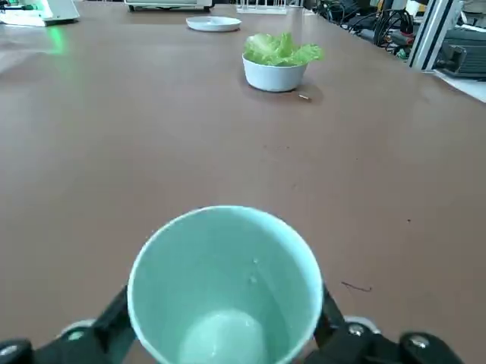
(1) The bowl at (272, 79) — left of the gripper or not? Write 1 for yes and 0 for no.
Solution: 0
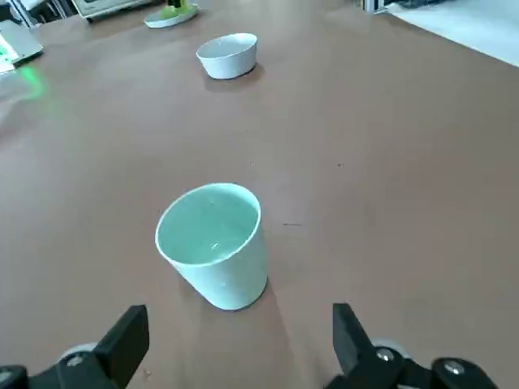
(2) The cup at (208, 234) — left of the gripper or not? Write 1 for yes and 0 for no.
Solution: 1
